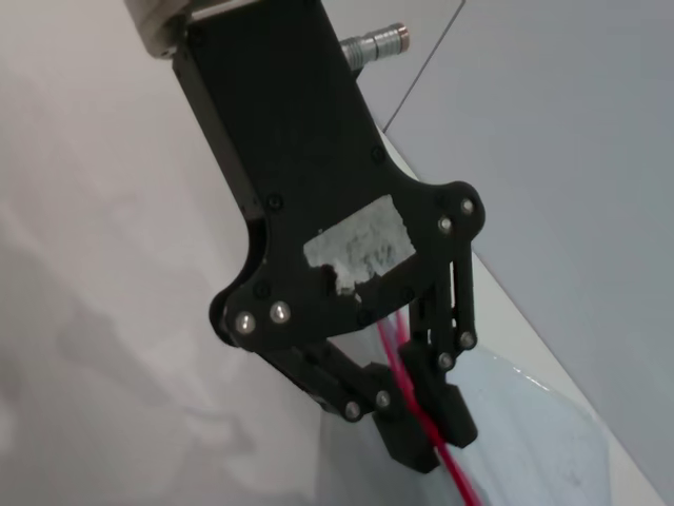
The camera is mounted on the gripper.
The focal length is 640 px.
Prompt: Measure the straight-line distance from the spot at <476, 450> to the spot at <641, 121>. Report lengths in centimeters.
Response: 23.5 centimeters or so.

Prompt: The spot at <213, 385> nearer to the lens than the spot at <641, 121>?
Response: yes

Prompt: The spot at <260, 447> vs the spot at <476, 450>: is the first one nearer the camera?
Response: yes

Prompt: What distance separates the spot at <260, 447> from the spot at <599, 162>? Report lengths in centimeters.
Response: Approximately 29.7 centimeters.

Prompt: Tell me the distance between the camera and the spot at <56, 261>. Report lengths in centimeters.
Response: That's 33.4 centimeters.

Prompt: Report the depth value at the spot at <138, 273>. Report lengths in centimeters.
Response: 35.4 centimeters, roughly.

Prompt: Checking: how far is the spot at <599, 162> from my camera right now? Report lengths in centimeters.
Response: 44.3 centimeters, roughly.

